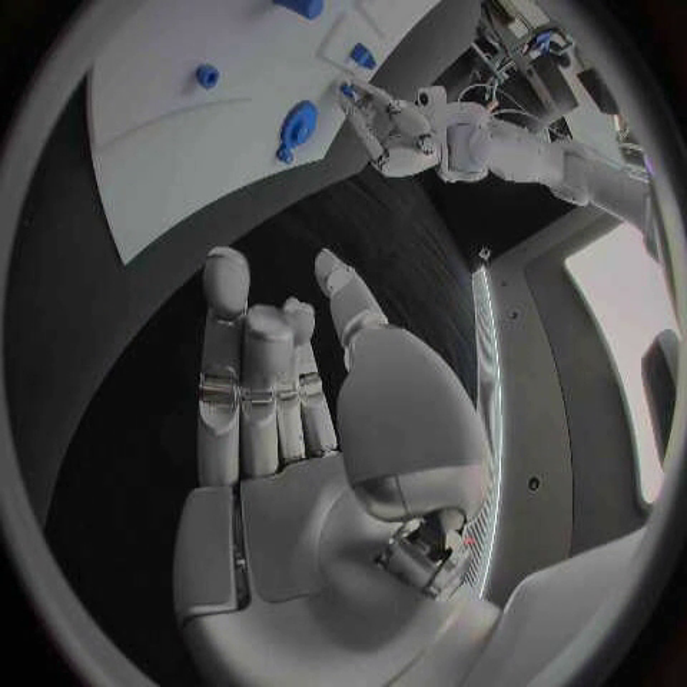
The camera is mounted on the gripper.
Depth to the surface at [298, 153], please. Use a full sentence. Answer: The distance between the lens and the surface at [298, 153] is 272 millimetres.
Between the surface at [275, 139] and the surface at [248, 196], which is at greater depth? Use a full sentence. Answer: From the camera's viewpoint, the farther of the surface at [275, 139] and the surface at [248, 196] is the surface at [248, 196].
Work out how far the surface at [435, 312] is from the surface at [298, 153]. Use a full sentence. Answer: The surface at [298, 153] lies at a distance from the surface at [435, 312] of about 1509 millimetres.
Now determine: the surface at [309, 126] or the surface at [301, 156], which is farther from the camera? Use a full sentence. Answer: Of the surface at [309, 126] and the surface at [301, 156], the more distant from the viewpoint is the surface at [301, 156].
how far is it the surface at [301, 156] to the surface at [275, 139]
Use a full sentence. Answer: Between the surface at [301, 156] and the surface at [275, 139], the distance is 107 millimetres.
